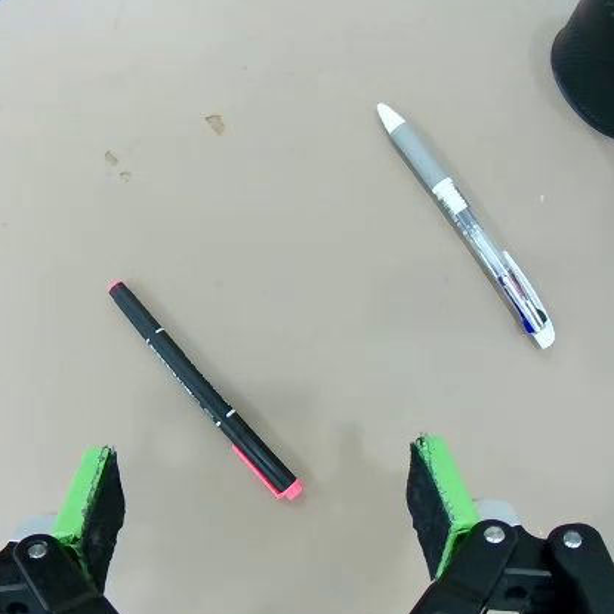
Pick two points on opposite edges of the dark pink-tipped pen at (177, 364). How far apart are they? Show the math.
Actual size ≈ 13.3 cm
Edge pixels: (109, 287), (296, 498)
Apparent size = √((296 - 109)² + (498 - 287)²) = 282 px
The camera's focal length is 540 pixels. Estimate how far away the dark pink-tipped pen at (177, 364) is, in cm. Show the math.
Depth = focal length × actual size / apparent size = 540 × 13.3 / 282 = 25.5 cm
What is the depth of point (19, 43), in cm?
29.3
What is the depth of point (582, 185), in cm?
23.4
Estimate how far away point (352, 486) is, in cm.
23.5
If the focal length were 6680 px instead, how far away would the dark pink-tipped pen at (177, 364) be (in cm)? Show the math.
Depth = focal length × actual size / apparent size = 6680 × 13.3 / 282 = 315.0 cm
